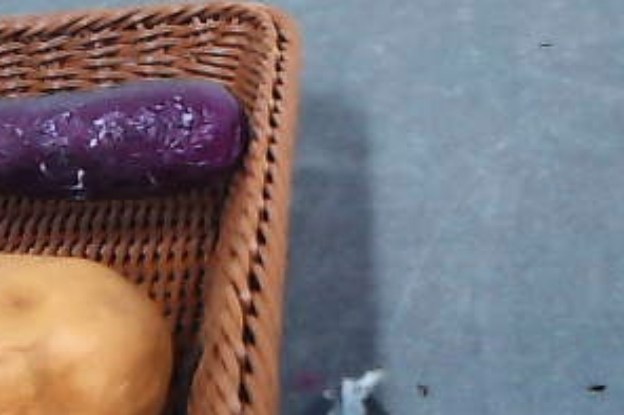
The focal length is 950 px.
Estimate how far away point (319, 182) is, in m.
0.391
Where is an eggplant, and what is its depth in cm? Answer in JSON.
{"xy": [144, 137], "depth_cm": 29.9}
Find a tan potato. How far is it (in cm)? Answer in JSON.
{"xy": [24, 359], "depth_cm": 22.3}
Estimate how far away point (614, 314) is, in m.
0.313
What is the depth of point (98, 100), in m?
0.308
